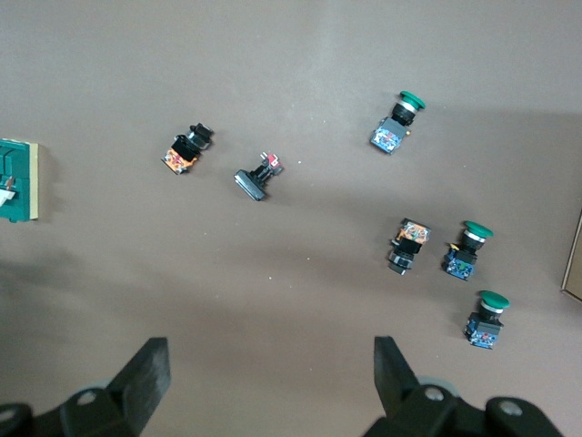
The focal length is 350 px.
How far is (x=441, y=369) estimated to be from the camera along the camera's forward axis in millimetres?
561

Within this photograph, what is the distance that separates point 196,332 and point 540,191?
22.27 inches

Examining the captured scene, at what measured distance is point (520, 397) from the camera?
55.9 cm

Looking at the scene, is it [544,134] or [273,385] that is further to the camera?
[273,385]

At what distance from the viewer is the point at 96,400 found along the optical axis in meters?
0.10

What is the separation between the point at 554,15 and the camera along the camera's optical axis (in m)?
0.44

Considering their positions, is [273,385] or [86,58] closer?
[86,58]

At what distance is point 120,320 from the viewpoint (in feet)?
1.95

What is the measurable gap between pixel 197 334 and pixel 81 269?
8.74 inches

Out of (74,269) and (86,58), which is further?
(74,269)

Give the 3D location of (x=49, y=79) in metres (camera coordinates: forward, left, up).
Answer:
(0.518, 0.363, 0.208)

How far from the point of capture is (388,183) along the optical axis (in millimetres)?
505

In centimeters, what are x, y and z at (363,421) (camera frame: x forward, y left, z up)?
(59.4, -11.9, -34.4)

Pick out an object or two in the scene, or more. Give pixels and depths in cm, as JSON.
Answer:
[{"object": "load switch", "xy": [19, 179], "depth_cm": 52.5}]

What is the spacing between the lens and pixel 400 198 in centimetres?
50.8

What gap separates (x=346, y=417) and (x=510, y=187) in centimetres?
45.1

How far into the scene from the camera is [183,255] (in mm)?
559

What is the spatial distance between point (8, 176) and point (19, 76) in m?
0.15
